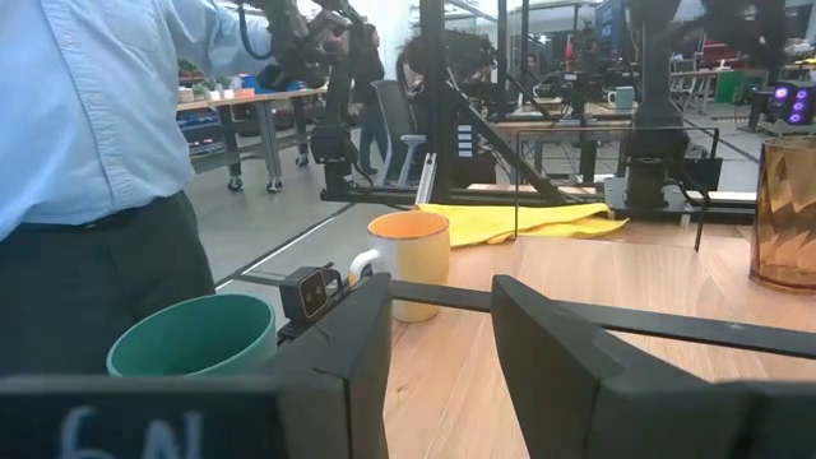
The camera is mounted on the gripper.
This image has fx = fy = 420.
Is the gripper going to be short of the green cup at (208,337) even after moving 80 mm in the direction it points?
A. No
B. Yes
B.
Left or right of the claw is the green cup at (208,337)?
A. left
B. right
A.
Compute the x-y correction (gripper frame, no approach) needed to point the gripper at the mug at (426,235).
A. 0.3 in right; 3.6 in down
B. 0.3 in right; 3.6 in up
A.
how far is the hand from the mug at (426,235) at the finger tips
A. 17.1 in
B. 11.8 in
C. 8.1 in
B.
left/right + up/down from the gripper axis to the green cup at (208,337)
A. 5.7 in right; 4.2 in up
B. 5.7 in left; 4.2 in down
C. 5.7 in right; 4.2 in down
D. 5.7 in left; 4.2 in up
B.
